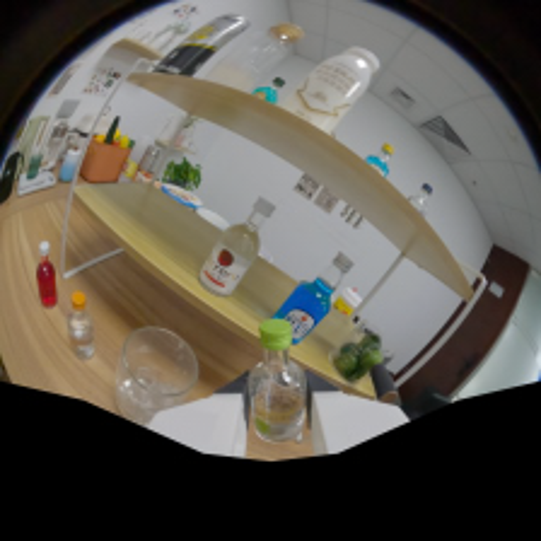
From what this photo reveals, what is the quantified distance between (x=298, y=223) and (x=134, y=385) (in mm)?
1946

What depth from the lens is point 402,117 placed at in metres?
1.400

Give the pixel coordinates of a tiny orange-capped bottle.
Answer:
(80,324)

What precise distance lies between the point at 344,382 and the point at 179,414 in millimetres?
184

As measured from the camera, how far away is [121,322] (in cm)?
25.7

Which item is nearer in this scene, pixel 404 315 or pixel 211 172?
pixel 211 172

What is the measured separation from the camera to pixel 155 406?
0.376ft

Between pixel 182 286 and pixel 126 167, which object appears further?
pixel 126 167

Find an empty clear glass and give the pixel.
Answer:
[158, 363]

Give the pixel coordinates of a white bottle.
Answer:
(336, 83)

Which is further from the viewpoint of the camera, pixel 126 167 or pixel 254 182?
pixel 254 182

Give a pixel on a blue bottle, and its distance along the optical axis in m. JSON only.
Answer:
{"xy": [305, 307], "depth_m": 0.186}

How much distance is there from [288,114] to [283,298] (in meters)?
0.221

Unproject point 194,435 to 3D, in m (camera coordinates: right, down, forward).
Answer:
(-0.027, 0.059, 0.054)

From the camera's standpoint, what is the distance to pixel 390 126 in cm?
148.0

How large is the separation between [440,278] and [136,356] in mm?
367

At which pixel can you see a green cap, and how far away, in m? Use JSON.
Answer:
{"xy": [274, 334], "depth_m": 0.093}

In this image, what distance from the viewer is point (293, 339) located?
0.653ft

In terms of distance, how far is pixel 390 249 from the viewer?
1.901 meters

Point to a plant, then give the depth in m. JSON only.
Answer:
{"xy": [182, 175], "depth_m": 1.209}

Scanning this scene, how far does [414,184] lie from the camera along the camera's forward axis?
1.645 metres

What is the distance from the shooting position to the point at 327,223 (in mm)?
1905

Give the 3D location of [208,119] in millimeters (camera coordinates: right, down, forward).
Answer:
(-104, -257, 274)
